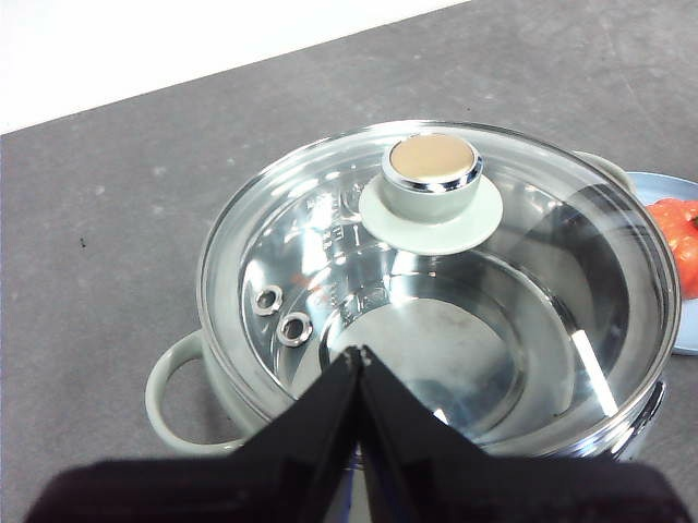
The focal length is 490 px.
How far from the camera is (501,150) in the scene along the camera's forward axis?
1.040 ft

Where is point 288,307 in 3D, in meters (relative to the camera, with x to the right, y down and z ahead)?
(-0.042, 0.028, 0.300)

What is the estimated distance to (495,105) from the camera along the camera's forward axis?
2.041ft

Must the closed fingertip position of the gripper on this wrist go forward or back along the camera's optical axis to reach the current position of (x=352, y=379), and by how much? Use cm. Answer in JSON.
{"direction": "back", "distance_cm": 2.4}

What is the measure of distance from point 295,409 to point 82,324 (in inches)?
15.55

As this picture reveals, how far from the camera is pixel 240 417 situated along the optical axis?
219mm

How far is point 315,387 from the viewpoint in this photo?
4.09 inches

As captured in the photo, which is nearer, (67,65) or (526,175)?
(526,175)

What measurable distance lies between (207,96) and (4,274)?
34.7cm

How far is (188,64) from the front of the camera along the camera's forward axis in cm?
71.0

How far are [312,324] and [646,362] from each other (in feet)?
0.609

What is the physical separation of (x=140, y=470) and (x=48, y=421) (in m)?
0.376

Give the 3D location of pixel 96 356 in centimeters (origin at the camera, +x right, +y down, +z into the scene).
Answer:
(-20.8, 7.5, 39.7)

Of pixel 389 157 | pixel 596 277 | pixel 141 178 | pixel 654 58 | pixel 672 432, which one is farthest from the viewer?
pixel 654 58

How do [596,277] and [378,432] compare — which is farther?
[596,277]

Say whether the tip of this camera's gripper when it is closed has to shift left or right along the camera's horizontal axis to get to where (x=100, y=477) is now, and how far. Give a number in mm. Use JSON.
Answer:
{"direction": "left", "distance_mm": 28}

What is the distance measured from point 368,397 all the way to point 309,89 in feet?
2.101

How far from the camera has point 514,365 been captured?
326 millimetres

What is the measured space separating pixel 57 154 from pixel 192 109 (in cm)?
17.2

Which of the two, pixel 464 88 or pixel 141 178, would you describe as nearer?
pixel 141 178

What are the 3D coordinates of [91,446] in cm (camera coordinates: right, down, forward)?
(-18.5, 12.8, 34.5)

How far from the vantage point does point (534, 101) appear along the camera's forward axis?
2.041 feet

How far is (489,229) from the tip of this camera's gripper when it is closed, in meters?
0.111

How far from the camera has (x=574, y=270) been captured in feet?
0.939

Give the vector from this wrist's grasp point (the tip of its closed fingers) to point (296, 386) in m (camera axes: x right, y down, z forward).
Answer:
(-0.035, 0.043, 0.148)

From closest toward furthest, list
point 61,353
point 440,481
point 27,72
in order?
point 440,481 → point 61,353 → point 27,72

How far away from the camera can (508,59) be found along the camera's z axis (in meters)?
0.703
